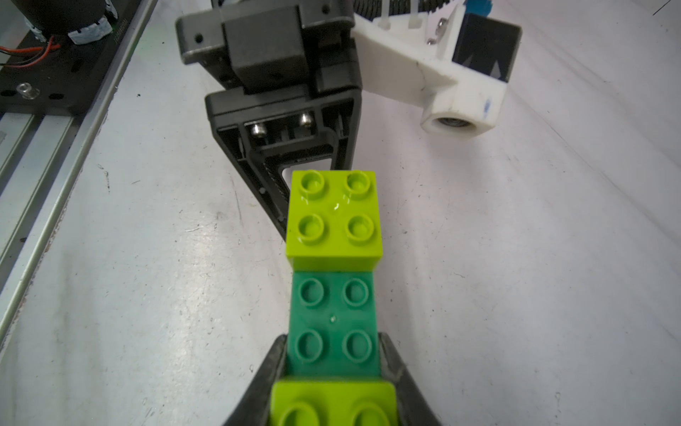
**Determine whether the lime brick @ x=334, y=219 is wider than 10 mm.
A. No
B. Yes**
B

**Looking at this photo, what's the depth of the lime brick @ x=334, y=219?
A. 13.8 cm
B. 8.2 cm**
B

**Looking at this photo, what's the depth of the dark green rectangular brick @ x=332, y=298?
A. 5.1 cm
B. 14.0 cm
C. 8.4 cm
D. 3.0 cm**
C

